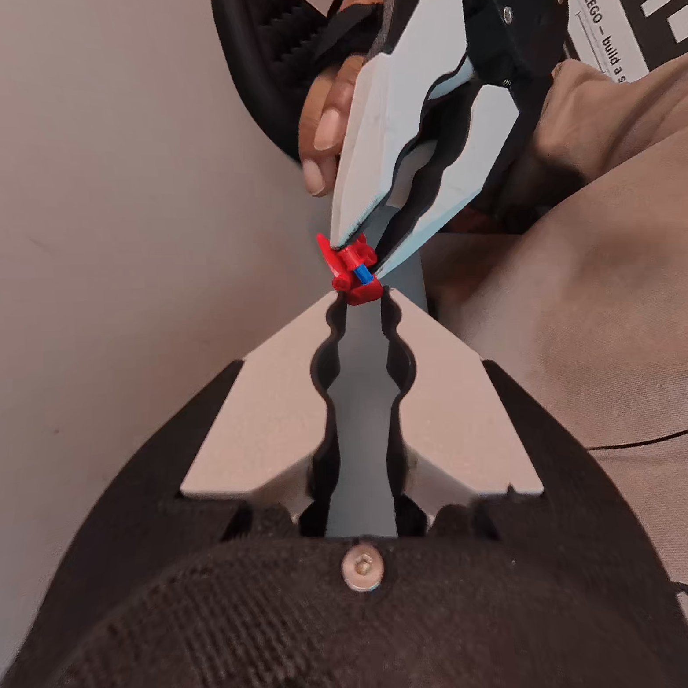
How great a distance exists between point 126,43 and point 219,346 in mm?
131

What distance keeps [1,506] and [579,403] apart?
0.713ft

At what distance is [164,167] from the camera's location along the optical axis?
0.464 feet

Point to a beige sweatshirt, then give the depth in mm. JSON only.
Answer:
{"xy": [628, 268], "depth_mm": 177}

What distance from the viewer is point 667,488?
5.85 inches

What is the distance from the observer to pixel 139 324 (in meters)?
0.120

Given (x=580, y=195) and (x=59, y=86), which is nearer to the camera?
(x=59, y=86)

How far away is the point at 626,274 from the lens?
177mm

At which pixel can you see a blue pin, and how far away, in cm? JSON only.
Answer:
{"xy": [362, 274], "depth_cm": 13.3}

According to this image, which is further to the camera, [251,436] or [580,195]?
[580,195]

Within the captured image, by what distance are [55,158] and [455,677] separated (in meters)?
0.160

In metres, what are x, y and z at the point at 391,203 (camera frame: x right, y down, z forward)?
(0.023, -0.067, 0.162)

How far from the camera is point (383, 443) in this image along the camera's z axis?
18.5cm

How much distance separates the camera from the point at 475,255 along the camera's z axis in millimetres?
267

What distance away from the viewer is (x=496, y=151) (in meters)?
0.146

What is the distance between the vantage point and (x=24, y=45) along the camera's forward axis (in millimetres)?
118

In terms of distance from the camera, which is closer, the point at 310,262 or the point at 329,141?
the point at 329,141

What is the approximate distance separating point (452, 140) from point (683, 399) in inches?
6.06

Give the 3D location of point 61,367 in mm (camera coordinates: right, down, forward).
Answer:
(-77, 6, 103)
